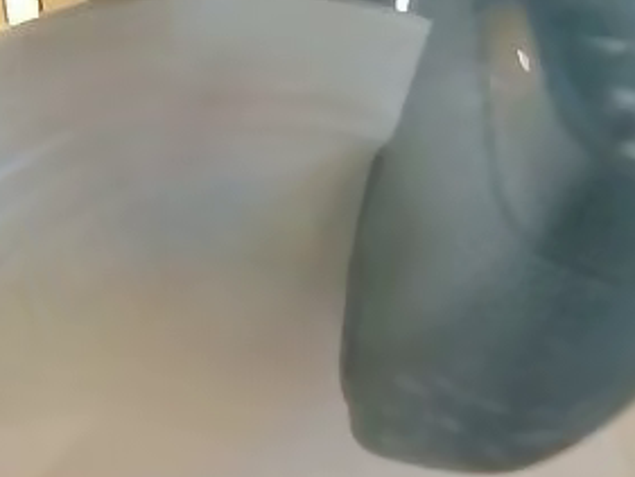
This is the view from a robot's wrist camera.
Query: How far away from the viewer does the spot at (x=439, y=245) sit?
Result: The distance between the lens and the spot at (x=439, y=245) is 0.072 m.
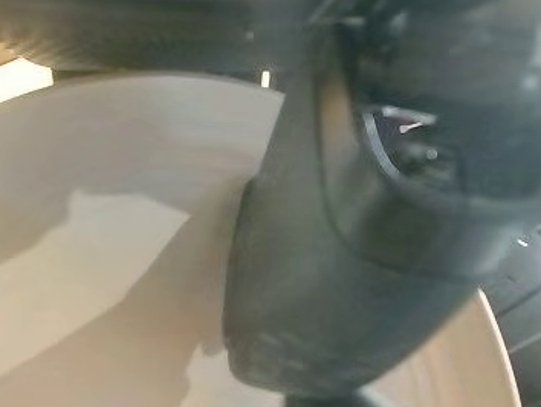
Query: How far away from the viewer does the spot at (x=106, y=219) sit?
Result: The distance between the lens and the spot at (x=106, y=219) is 0.096 m.
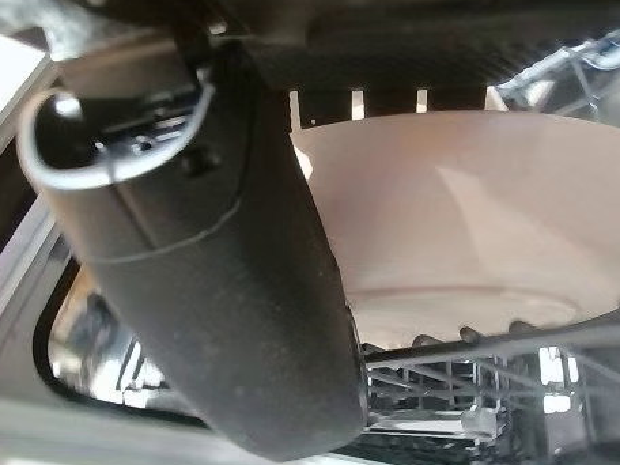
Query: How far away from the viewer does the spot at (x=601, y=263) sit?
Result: The distance between the lens and the spot at (x=601, y=263) is 0.106 m.
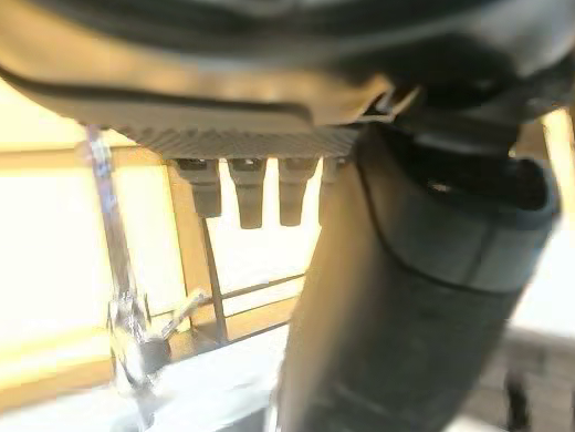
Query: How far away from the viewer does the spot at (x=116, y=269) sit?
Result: The distance between the lens and the spot at (x=116, y=269) is 0.324 m.
